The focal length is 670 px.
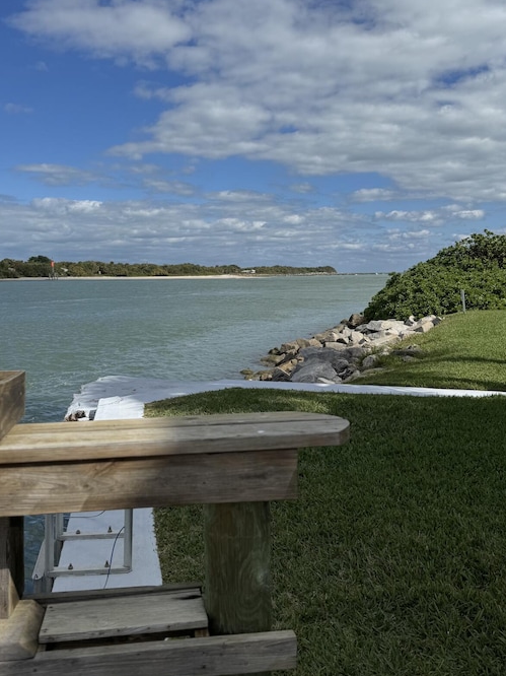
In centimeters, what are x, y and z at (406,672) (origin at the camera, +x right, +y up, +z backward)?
(68, -148, -304)

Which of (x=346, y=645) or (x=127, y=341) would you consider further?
(x=127, y=341)

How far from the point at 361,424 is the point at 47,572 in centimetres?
449

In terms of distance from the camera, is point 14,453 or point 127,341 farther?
point 127,341

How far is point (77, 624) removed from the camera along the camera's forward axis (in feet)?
6.08

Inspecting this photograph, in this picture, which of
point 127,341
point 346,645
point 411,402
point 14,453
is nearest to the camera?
point 14,453

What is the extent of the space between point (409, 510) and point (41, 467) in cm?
359

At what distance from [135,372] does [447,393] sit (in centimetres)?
966

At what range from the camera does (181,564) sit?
4236 mm

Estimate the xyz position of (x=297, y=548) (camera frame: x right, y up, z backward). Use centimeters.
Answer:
(28, -133, -429)

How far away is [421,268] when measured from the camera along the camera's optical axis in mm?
24974

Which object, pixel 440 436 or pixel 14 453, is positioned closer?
pixel 14 453

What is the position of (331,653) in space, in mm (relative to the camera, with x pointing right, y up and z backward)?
(363, -1471, -3198)

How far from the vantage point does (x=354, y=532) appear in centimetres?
447

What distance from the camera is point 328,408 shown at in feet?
26.2

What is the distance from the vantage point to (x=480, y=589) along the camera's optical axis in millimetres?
3726

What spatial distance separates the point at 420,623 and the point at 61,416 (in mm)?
8571

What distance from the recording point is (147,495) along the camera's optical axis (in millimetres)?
1758

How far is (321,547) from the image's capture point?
169 inches

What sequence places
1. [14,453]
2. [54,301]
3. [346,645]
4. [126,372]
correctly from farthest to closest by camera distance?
[54,301] → [126,372] → [346,645] → [14,453]

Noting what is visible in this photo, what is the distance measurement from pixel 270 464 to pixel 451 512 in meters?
3.34

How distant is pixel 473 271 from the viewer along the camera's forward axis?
24.4 metres

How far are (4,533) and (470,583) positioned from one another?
9.38ft
